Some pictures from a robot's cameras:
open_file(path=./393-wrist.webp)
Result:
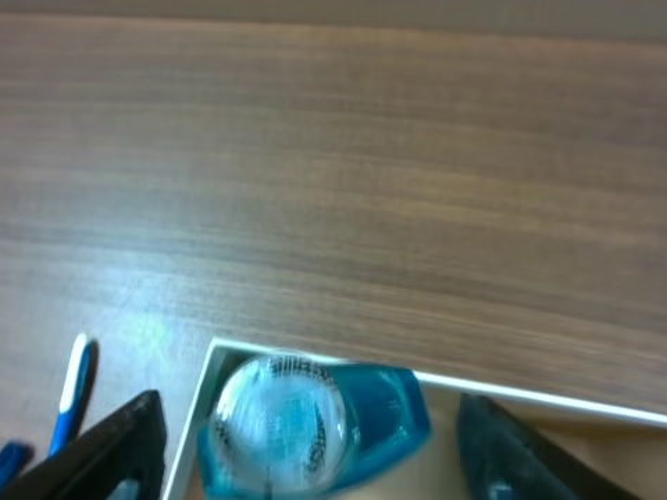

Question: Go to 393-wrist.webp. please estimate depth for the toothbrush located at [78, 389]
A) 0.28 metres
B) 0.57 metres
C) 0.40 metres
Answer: A

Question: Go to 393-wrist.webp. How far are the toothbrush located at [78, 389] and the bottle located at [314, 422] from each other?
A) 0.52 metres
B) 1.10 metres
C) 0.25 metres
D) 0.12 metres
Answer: C

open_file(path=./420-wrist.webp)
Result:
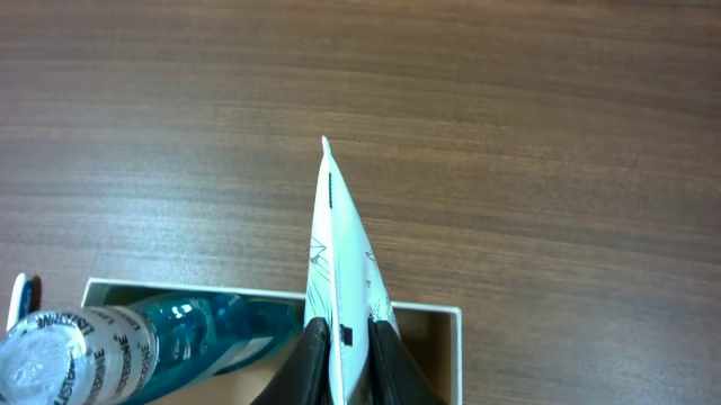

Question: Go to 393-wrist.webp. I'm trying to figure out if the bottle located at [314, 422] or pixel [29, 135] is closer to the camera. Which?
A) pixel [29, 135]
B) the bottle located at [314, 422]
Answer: B

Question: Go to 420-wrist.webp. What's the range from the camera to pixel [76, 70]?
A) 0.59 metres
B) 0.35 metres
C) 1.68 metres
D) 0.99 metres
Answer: B

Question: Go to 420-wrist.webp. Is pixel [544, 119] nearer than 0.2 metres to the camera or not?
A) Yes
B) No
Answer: B

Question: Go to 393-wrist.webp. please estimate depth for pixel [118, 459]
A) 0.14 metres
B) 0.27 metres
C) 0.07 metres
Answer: C

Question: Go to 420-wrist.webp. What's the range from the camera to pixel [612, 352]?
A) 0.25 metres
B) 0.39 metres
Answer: A

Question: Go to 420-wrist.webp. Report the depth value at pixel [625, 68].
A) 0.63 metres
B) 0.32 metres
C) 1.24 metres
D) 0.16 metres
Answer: B

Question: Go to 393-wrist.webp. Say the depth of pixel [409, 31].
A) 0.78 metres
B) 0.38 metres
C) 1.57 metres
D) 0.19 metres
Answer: B

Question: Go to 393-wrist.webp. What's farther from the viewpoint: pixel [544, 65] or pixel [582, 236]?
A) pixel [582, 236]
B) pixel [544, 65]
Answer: B

